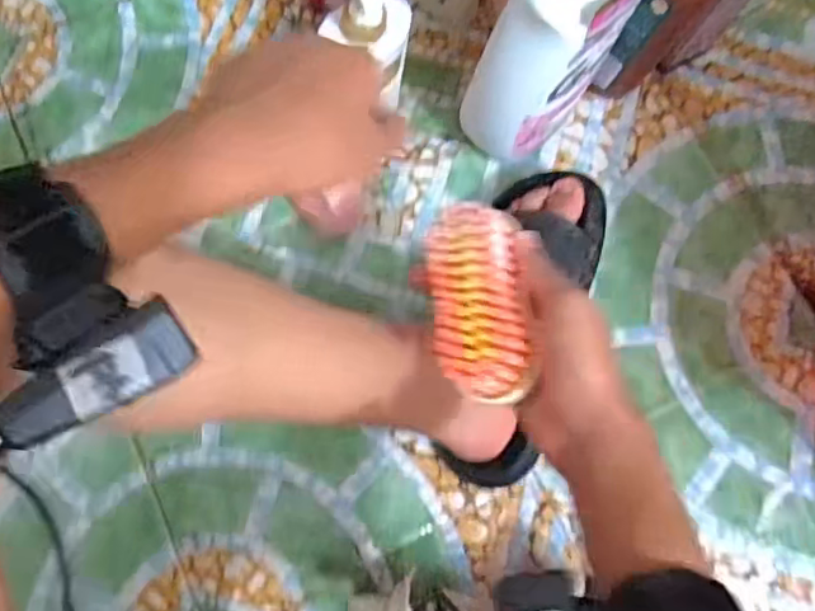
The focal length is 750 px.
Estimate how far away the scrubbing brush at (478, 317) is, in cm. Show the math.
Edges: (469, 202), (487, 404)
True span across the view ≈ 12.0 cm
Apparent span = √((487 - 469)² + (404 - 202)²) = 203 px
Depth = focal length × true span / apparent span = 750 × 12.0 / 203 = 44.3 cm
